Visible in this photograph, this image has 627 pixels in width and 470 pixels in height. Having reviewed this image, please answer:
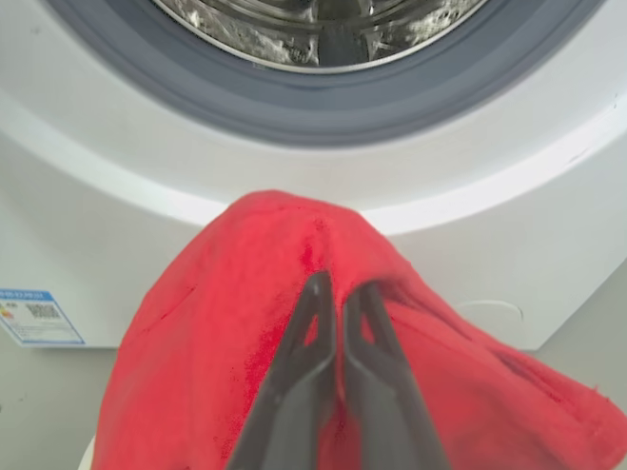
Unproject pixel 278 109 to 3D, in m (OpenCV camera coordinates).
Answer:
(-0.023, -0.084, 0.326)

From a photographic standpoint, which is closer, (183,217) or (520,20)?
(520,20)

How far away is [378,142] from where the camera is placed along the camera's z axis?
340 millimetres

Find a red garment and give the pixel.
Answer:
(198, 383)

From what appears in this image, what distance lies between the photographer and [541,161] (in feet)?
1.107

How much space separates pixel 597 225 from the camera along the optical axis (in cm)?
37.5

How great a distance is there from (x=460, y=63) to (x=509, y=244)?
16.2 cm

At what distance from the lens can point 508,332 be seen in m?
0.506

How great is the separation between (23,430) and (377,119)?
1.518ft

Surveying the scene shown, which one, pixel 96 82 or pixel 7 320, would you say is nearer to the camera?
pixel 96 82

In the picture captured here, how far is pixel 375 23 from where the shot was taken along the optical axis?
2.098 ft

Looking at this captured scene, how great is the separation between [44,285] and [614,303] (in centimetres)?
69.5

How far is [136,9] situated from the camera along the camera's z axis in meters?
0.314

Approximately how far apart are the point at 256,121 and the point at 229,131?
0.021 m

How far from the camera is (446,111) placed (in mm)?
319

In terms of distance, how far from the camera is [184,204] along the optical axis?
14.70 inches

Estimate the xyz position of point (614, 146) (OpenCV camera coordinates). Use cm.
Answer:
(20.8, -6.2, 31.1)

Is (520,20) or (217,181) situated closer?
(520,20)
